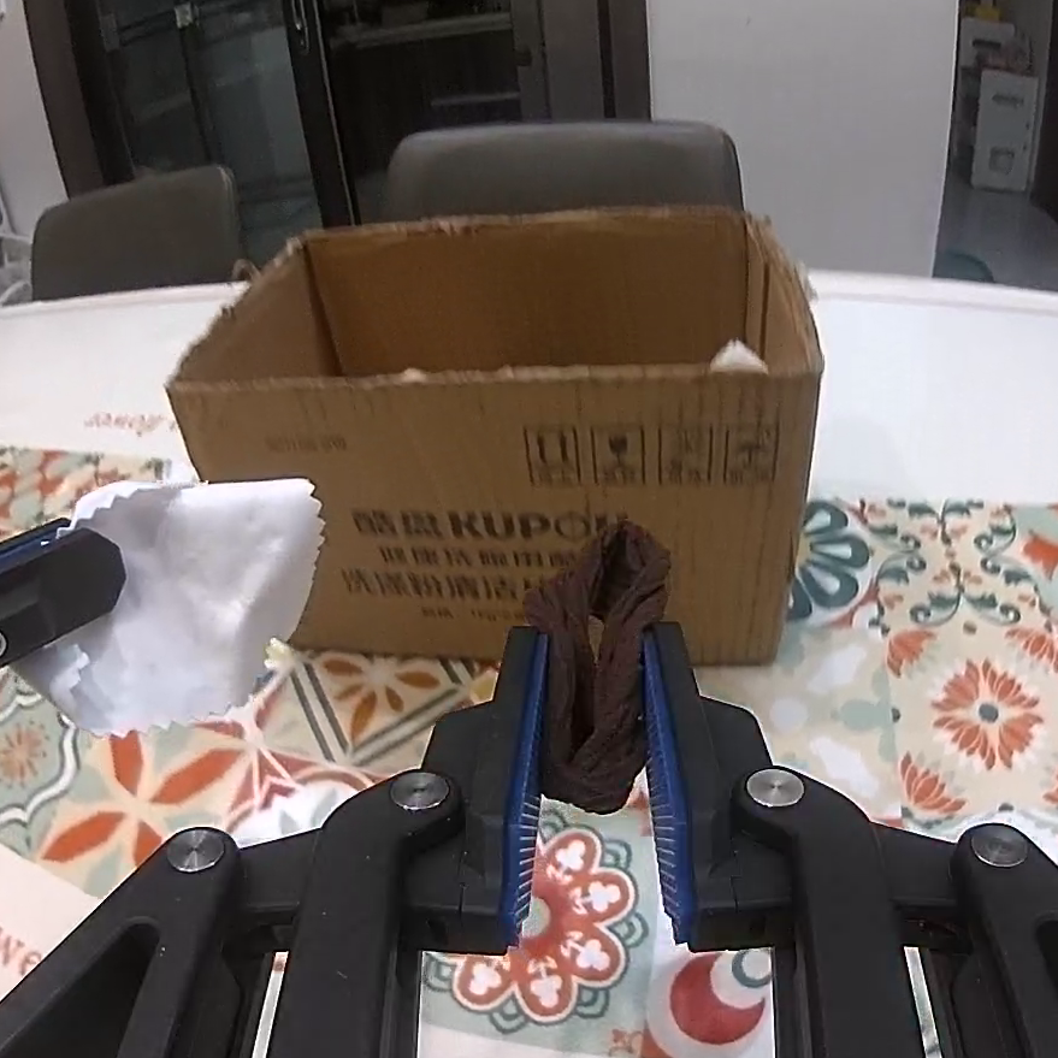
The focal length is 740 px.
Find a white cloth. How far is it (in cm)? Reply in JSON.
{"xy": [222, 555], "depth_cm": 14.5}
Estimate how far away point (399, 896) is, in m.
0.063
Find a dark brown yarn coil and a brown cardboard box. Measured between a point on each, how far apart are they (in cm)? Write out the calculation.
Dark brown yarn coil: pixel (590, 745), depth ≈ 10.9 cm
Brown cardboard box: pixel (476, 391), depth ≈ 22.8 cm
Difference in the image plane ≈ 7.3 cm
Depth difference = 22.8 - 10.9 = 11.9 cm
Distance = √(difference in the image plane² + depth difference²) = √(7.3² + 11.9²) = 14.0 cm
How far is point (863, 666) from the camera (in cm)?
30.7
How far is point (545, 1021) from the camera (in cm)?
19.7
